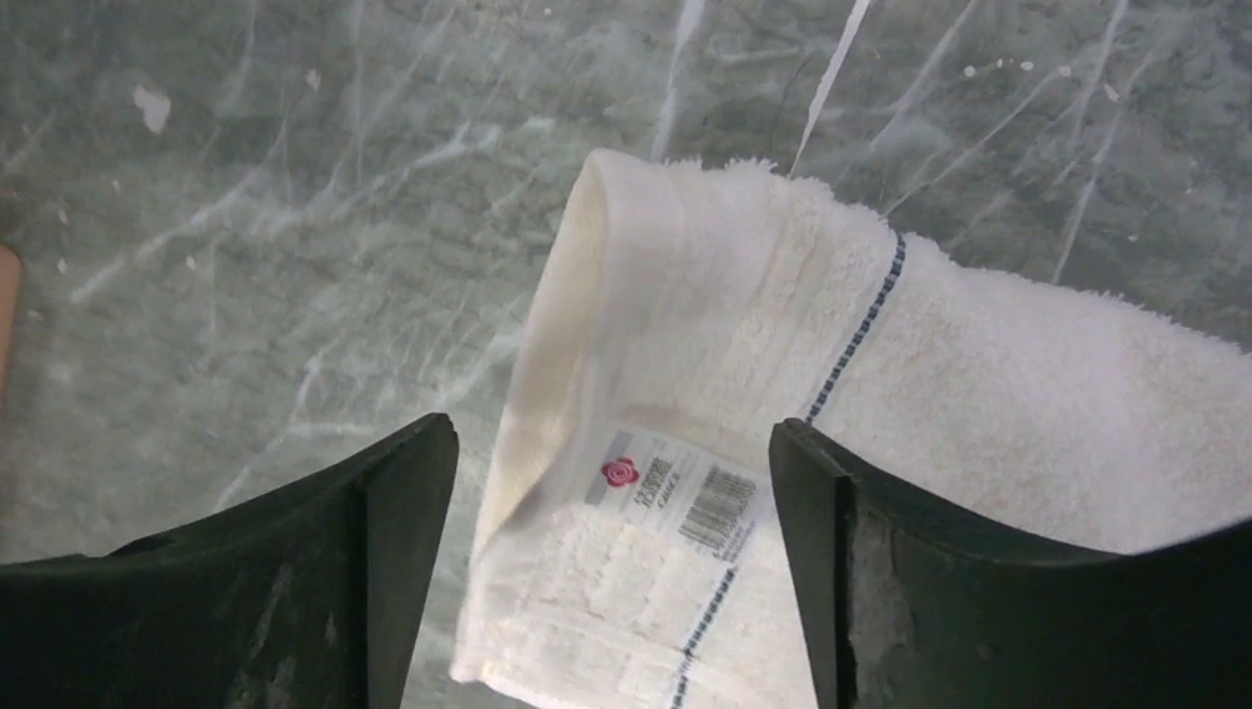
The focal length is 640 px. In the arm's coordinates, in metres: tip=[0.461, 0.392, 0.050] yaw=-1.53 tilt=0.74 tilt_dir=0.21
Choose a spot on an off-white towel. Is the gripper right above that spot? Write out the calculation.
Off-white towel: at (1028, 395)
Where the gripper would land: (621, 420)
Error right in the image ≈ 0.096 m
Error up in the image ≈ 0.008 m
Image right, in the arm's axes = (cos(yaw), sin(yaw)) = (cos(-1.53), sin(-1.53)) = (0.041, -0.999)
Image up, in the arm's axes = (-sin(yaw), cos(yaw)) = (0.999, 0.041)
Move = error right * image right + error up * image up = 0.096 * (0.041, -0.999) + 0.008 * (0.999, 0.041) = (0.012, -0.096) m
Target = tip + move = (0.461, 0.392) + (0.012, -0.096) = (0.473, 0.296) m
Distance to move = sqrt(0.012^2 + (-0.096)^2) = 0.097 m
Lined up (within 0.02 m)? 0.097 >= 0.02, so no
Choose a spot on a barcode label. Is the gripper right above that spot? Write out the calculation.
Barcode label: at (684, 494)
Where the gripper would land: (621, 420)
Error right in the image ≈ 0.015 m
Error up in the image ≈ -0.020 m
Image right, in the arm's axes = (cos(yaw), sin(yaw)) = (cos(-1.53), sin(-1.53)) = (0.041, -0.999)
Image up, in the arm's axes = (-sin(yaw), cos(yaw)) = (0.999, 0.041)
Move = error right * image right + error up * image up = 0.015 * (0.041, -0.999) + (-0.020) * (0.999, 0.041) = (-0.019, -0.016) m
Target = tip + move = (0.461, 0.392) + (-0.019, -0.016) = (0.442, 0.376) m
Distance to move = sqrt((-0.019)^2 + (-0.016)^2) = 0.025 m
Lined up (within 0.02 m)? 0.025 >= 0.02, so no
